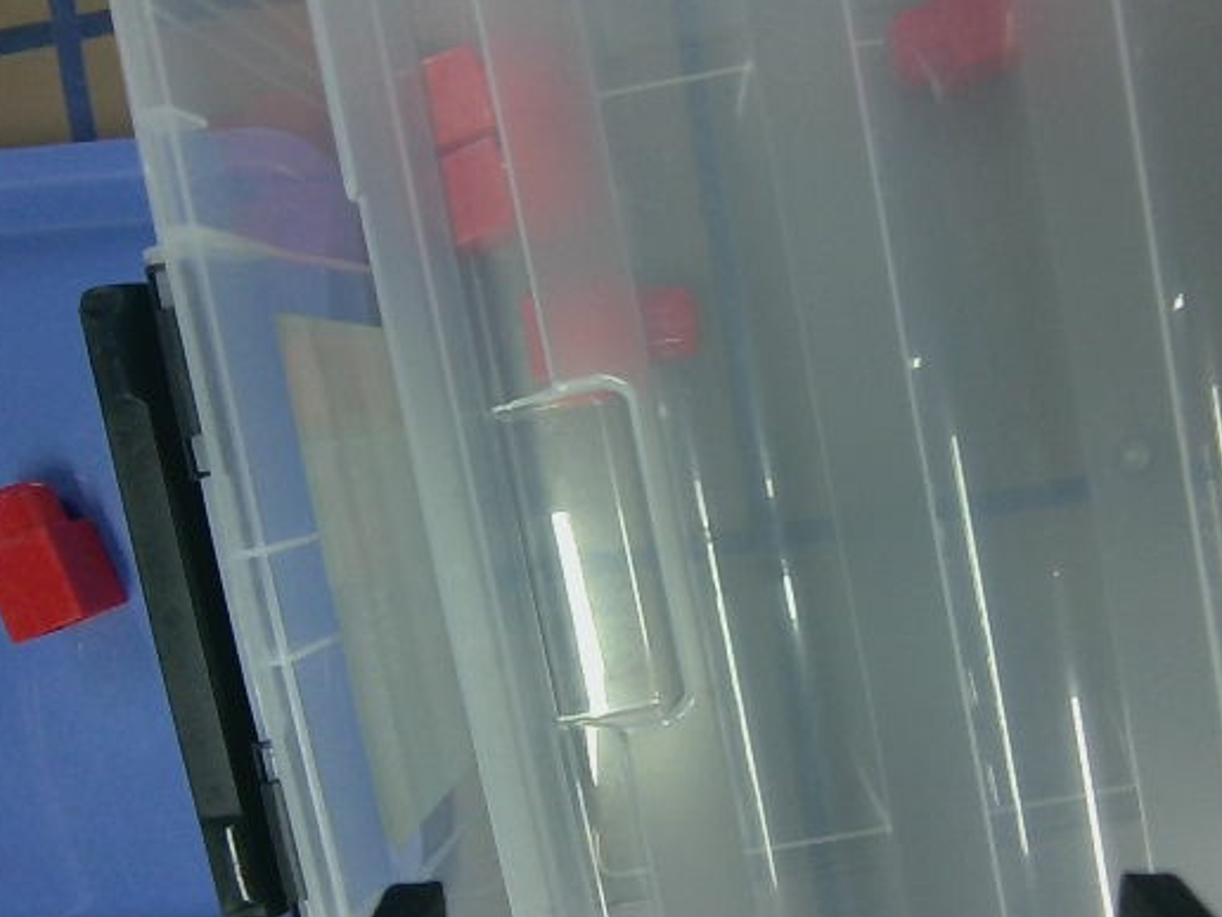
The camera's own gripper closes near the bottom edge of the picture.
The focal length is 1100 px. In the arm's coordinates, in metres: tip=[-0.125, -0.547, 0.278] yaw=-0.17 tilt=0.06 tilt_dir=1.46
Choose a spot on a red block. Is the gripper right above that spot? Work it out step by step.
Red block: at (50, 574)
Where the gripper would land: (731, 616)
Offset right in the image ~ -0.252 m
Offset up in the image ~ 0.024 m
Image right, in the arm's axes = (cos(yaw), sin(yaw)) = (cos(-0.17), sin(-0.17)) = (0.986, -0.169)
Image up, in the arm's axes = (-sin(yaw), cos(yaw)) = (0.169, 0.986)
Move = offset right * image right + offset up * image up = -0.252 * (0.986, -0.169) + 0.024 * (0.169, 0.986) = (-0.244, 0.066) m
Target = tip + move = (-0.125, -0.547) + (-0.244, 0.066) = (-0.369, -0.481) m
Length of the move = sqrt((-0.244)**2 + 0.066**2) = 0.253 m
Lined up (within 0.02 m)? 0.253 >= 0.02, so no
